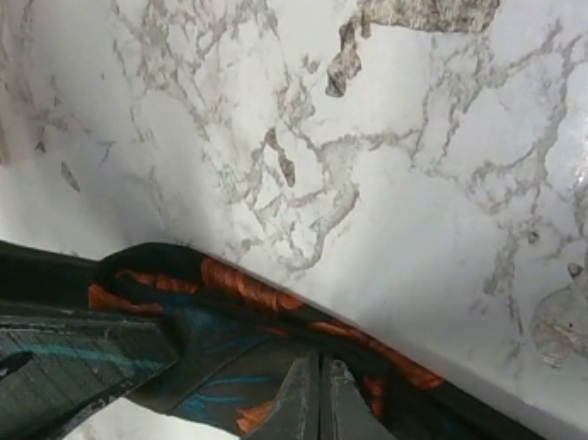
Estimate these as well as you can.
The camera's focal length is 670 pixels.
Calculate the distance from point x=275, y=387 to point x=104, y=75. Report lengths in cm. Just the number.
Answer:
9.5
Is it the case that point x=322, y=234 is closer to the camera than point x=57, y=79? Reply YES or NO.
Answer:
YES.
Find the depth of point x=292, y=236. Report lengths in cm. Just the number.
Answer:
15.5
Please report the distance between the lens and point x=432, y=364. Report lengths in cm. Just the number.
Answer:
13.7
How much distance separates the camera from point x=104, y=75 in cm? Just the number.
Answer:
18.5
